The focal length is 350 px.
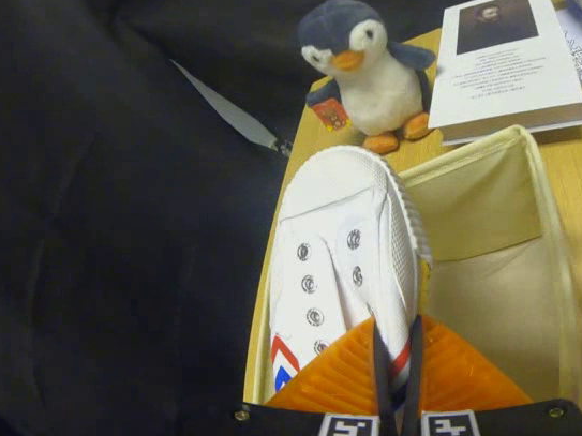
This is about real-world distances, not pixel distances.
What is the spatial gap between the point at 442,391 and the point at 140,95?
0.94 m

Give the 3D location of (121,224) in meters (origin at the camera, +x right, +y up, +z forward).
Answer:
(-0.409, -0.027, 0.771)

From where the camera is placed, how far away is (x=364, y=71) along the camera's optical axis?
36.7 cm

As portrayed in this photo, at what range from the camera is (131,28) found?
765mm

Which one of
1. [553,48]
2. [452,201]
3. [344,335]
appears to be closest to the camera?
[344,335]

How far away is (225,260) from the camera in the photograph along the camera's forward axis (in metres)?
0.96

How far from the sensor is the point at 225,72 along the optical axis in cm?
88.6

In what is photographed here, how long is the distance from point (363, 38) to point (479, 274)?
1.008 feet

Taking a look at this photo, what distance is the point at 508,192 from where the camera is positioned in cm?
19.6

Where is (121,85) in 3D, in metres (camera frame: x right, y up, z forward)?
(-0.463, 0.356, 0.771)

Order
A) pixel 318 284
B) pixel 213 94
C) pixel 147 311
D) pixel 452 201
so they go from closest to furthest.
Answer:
pixel 318 284 < pixel 452 201 < pixel 147 311 < pixel 213 94

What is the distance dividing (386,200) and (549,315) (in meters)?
0.23

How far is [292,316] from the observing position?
0.508ft

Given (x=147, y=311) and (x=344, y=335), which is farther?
(x=147, y=311)

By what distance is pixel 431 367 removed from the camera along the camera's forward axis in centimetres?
9.9

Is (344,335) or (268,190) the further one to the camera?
(268,190)

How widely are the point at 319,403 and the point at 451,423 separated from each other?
39 mm

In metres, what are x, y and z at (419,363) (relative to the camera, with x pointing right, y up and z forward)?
(0.038, -0.055, 0.100)

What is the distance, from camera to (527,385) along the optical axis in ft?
0.73

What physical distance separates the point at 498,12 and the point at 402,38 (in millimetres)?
341

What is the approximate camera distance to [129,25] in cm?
75.5

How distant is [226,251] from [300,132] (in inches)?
18.37

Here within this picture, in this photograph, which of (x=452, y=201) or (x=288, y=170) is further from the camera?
(x=288, y=170)
